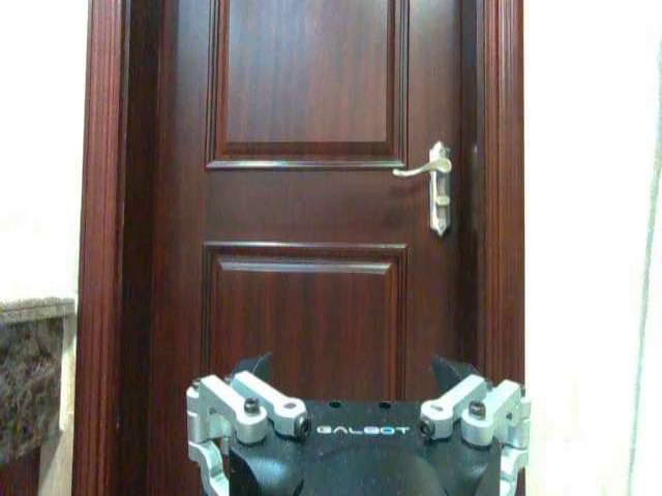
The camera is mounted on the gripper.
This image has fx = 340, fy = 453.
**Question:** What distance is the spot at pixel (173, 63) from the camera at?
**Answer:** 30.2 in

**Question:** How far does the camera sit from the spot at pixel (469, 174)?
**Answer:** 26.4 in

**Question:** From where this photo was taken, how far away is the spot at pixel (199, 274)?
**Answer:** 29.3 in

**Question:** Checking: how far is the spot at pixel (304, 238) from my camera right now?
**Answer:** 28.9 in

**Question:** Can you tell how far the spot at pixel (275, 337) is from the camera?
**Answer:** 28.7 in

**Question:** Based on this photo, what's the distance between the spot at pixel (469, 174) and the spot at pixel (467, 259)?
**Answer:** 5.1 in

